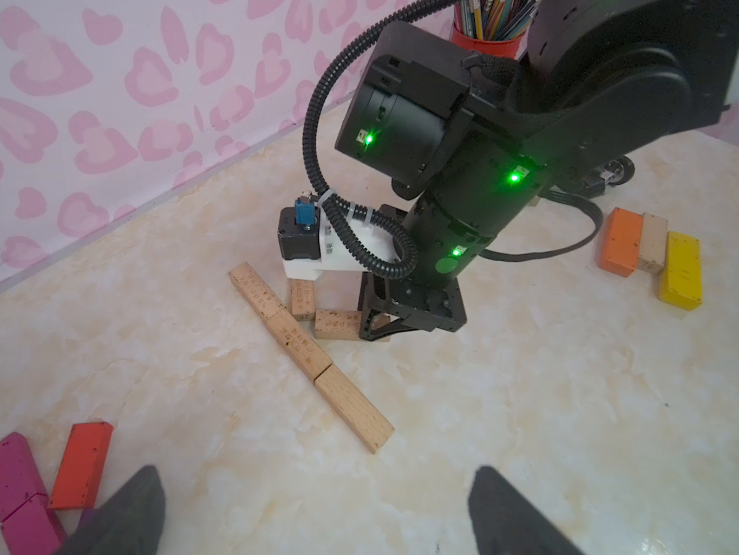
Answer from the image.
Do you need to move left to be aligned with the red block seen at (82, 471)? Yes.
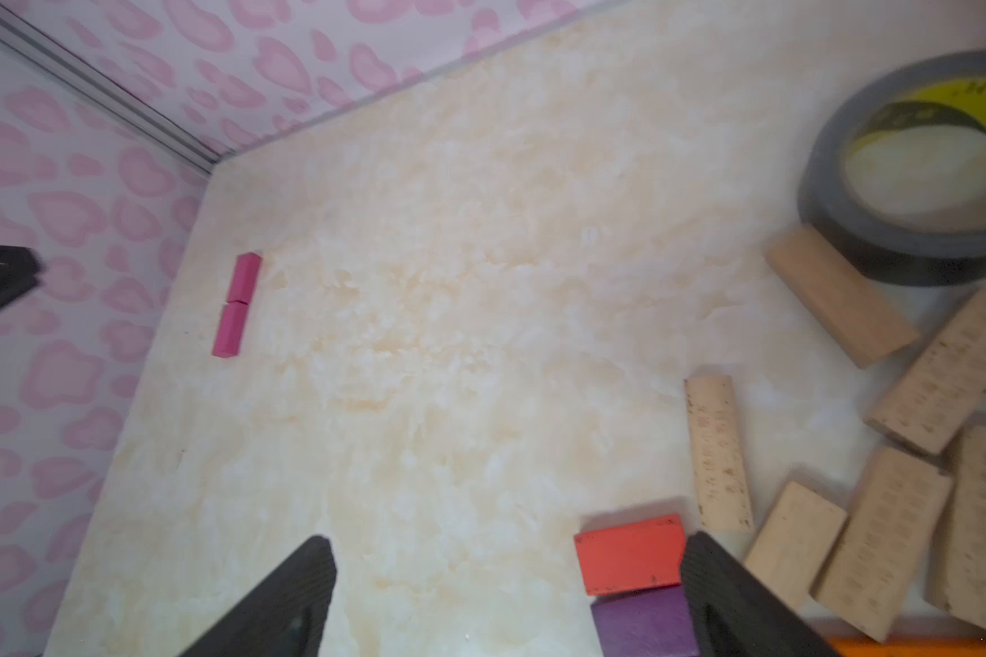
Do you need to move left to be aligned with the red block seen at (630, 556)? No.
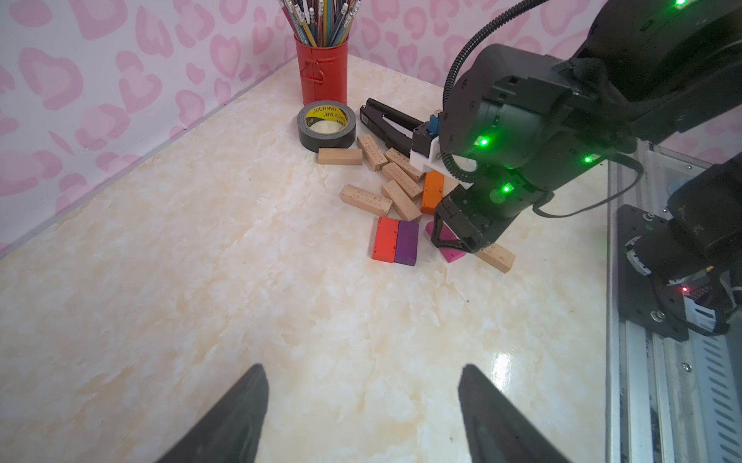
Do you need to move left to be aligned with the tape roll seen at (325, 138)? Yes.
